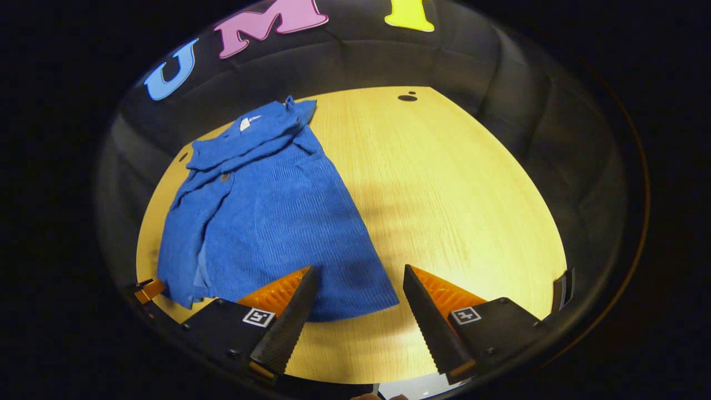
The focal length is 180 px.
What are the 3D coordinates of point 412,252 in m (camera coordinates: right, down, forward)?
(0.063, 0.061, 0.186)

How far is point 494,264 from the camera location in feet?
0.515

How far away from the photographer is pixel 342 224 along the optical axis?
207mm

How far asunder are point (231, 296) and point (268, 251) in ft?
0.290

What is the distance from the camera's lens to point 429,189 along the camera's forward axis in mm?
229

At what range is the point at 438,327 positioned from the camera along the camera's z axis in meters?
0.064

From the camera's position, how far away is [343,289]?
0.529 feet

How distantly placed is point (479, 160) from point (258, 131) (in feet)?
1.610

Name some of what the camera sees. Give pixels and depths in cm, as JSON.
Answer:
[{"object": "garment", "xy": [278, 222], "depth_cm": 21.3}]

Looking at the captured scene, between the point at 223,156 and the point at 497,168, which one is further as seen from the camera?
the point at 223,156

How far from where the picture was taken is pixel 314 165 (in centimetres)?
25.8

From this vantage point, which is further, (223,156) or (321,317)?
(223,156)

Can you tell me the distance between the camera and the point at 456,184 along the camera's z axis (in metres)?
0.228

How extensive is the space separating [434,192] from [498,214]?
0.349 feet

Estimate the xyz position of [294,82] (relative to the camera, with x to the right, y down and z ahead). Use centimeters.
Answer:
(-20.1, -45.3, 42.0)

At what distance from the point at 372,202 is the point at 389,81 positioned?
54.1 centimetres

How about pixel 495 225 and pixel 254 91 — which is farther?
pixel 254 91

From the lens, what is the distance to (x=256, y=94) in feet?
1.378
